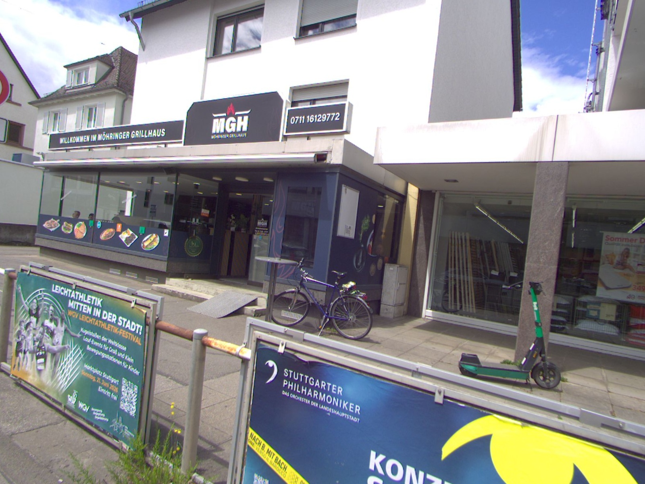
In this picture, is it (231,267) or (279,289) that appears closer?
(279,289)

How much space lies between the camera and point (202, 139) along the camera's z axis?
8.84 metres

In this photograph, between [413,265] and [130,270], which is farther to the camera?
[130,270]

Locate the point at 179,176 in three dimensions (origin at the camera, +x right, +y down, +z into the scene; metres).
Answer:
(-3.25, -1.44, 9.21)

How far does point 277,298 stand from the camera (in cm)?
644

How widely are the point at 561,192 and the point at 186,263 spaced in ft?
25.3

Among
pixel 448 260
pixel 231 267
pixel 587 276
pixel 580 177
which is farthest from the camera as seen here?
pixel 587 276

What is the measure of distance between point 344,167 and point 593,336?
18.3 feet

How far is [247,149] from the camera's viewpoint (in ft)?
26.0

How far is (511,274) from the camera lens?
8.33 metres

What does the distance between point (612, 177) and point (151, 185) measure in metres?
11.8

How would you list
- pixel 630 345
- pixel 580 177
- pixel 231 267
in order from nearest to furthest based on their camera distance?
1. pixel 580 177
2. pixel 630 345
3. pixel 231 267

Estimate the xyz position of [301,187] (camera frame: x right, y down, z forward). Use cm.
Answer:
(-38, -95, 720)

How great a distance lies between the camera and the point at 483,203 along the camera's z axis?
9023 mm

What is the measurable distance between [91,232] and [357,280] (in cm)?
771

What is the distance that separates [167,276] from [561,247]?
7861 mm

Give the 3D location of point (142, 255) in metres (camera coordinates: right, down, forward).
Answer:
(-4.26, 0.30, 9.50)

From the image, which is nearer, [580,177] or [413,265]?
[580,177]

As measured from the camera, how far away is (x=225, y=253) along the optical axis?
10414 millimetres

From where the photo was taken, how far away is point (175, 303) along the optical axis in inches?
306

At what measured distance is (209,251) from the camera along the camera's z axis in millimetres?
9885

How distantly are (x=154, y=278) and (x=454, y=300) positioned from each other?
7118mm

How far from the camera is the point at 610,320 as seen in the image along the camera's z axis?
7.36 m
